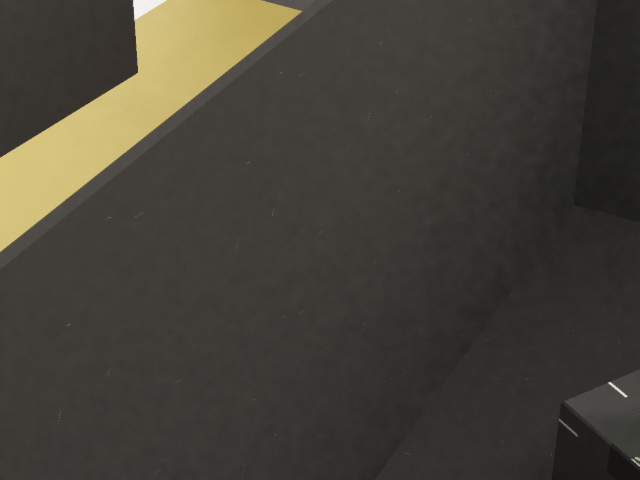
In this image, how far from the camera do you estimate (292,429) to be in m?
0.492

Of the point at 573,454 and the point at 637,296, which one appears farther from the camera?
the point at 637,296

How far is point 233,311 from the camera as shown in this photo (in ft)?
1.405

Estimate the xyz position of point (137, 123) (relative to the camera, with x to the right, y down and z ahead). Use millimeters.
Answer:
(-99, -63, 823)

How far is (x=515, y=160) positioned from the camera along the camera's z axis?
2.097 ft

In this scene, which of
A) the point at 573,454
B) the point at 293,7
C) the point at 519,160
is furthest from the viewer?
the point at 293,7

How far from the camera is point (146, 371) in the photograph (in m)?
0.391

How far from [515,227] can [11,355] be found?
1.212 feet

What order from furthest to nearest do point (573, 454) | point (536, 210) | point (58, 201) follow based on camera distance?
point (58, 201) → point (536, 210) → point (573, 454)

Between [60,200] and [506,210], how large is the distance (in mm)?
237

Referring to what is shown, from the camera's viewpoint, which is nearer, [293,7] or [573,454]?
[573,454]

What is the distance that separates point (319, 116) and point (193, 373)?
0.086 metres

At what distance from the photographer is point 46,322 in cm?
34.1

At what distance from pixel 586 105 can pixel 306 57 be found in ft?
1.045

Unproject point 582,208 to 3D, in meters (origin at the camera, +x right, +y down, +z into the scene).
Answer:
(0.130, -0.016, 0.746)

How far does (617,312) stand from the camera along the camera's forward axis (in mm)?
674

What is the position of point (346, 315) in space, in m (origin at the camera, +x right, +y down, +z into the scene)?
(0.009, 0.025, 0.509)

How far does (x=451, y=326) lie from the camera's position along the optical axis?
24.40 inches

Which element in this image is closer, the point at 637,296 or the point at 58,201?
the point at 637,296

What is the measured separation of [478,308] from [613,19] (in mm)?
151

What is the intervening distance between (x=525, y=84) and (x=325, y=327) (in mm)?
179

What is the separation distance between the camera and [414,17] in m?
0.493

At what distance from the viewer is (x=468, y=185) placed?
1.938ft
